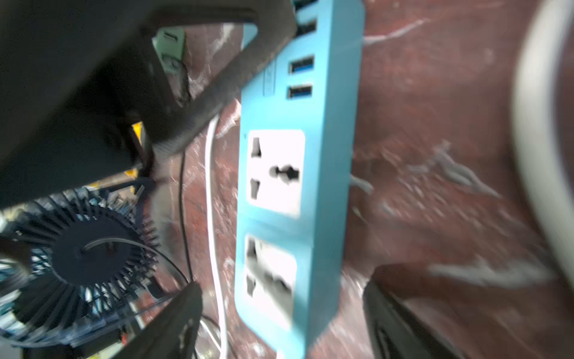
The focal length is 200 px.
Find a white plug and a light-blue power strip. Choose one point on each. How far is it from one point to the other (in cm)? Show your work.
White plug: at (276, 148), depth ≈ 8.8 cm
Light-blue power strip: at (300, 99), depth ≈ 8.0 cm
Difference in the image plane ≈ 2.0 cm
Depth difference = 8.8 - 8.0 = 0.8 cm
Straight-line distance = sqrt(difference in the image plane^2 + depth difference^2) = sqrt(2.0^2 + 0.8^2) = 2.2 cm
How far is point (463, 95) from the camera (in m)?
0.073
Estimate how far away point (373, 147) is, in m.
0.094
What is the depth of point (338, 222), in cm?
9.6
